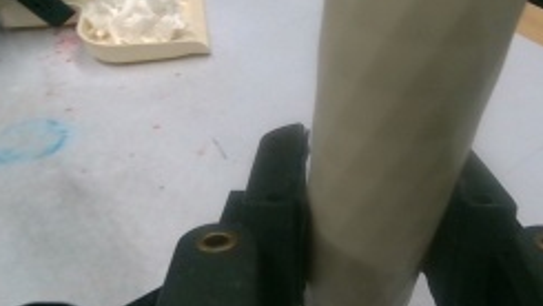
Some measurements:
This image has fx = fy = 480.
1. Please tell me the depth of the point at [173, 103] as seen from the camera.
14.4 inches
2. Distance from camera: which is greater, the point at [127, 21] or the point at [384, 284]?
the point at [127, 21]
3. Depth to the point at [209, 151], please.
12.8 inches
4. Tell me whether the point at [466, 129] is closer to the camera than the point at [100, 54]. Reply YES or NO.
YES
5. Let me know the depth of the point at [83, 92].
15.1 inches
